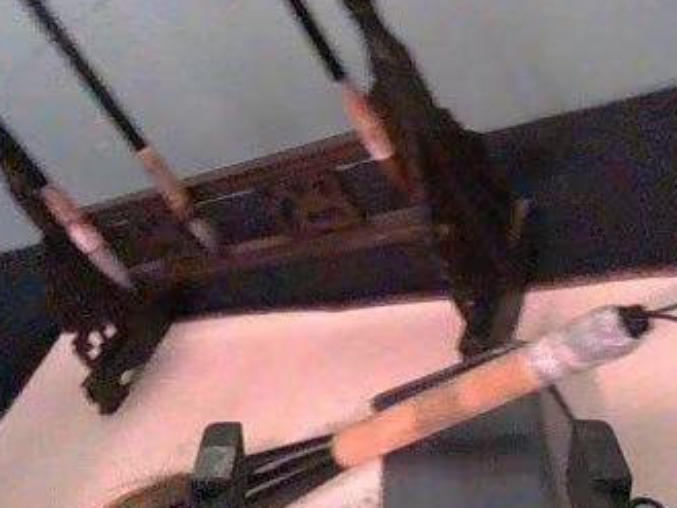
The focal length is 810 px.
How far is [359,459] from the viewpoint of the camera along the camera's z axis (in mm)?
281

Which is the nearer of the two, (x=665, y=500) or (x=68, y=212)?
(x=665, y=500)

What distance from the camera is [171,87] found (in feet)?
1.989

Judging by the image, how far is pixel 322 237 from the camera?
1.301 ft

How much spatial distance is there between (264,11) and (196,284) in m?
0.189

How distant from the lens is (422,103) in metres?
0.320

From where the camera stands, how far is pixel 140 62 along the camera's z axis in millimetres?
599

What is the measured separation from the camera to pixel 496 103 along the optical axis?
0.505m

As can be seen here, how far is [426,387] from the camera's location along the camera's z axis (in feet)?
0.939

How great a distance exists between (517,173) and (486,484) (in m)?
0.247

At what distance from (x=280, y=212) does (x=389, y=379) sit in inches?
3.75

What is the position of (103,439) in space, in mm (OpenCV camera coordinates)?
(-134, 106, 478)

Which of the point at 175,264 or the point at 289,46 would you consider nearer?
the point at 175,264

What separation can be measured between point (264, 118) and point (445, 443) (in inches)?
14.57

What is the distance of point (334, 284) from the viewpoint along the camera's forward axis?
0.467 metres

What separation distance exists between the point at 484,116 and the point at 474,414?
30.1 cm

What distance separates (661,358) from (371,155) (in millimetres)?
141

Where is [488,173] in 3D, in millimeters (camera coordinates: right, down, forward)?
(69, -37, 370)

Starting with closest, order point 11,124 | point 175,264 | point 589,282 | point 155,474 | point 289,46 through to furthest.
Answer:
point 589,282, point 155,474, point 175,264, point 289,46, point 11,124

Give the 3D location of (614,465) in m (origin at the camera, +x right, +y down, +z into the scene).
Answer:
(0.051, 0.039, 0.151)

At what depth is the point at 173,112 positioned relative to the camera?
62.4 centimetres

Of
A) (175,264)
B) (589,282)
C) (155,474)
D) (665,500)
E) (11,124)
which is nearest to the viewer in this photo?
(665,500)

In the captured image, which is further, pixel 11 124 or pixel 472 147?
pixel 11 124
